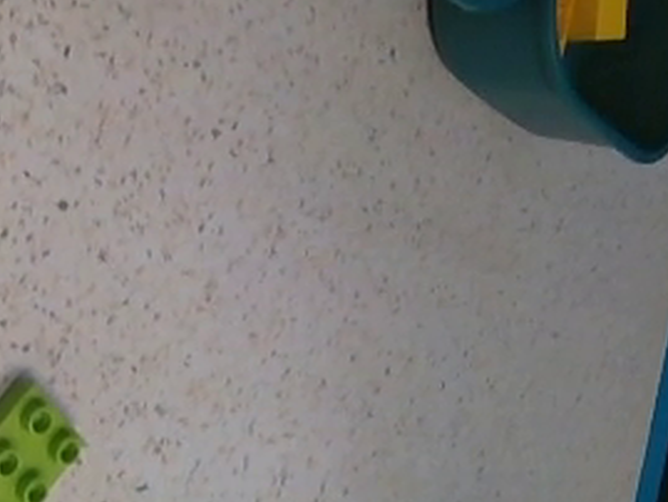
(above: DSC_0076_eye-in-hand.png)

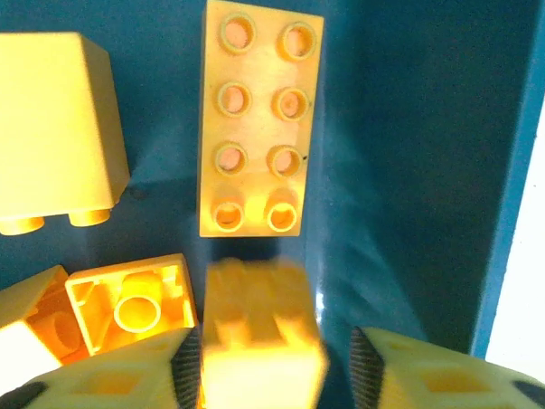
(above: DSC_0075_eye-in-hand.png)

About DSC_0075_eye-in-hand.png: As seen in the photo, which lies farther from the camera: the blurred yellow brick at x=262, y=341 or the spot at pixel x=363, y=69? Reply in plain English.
Looking at the blurred yellow brick at x=262, y=341 and the spot at pixel x=363, y=69, the one further back is the spot at pixel x=363, y=69.

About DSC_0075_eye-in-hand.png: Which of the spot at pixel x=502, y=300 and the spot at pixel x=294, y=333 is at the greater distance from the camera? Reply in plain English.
When the spot at pixel x=502, y=300 and the spot at pixel x=294, y=333 are compared by camera distance, the farther is the spot at pixel x=502, y=300.

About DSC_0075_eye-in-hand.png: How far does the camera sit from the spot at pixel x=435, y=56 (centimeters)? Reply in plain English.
The spot at pixel x=435, y=56 appears at a camera distance of 8.8 cm.

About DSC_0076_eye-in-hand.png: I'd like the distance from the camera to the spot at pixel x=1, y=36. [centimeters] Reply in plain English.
The depth of the spot at pixel x=1, y=36 is 27.2 cm.

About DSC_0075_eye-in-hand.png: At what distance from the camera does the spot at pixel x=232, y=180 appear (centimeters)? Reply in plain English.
From where the picture was taken, the spot at pixel x=232, y=180 is about 10.1 cm away.

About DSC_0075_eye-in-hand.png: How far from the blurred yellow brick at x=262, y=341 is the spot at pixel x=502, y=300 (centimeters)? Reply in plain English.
distance from the spot at pixel x=502, y=300 to the blurred yellow brick at x=262, y=341 is roughly 15.5 cm

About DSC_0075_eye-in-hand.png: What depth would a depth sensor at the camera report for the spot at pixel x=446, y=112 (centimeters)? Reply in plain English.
The photo places the spot at pixel x=446, y=112 at a depth of 8.6 cm.

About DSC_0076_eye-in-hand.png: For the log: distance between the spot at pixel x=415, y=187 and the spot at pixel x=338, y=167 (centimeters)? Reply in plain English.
The direct distance between the spot at pixel x=415, y=187 and the spot at pixel x=338, y=167 works out to 5.8 cm.

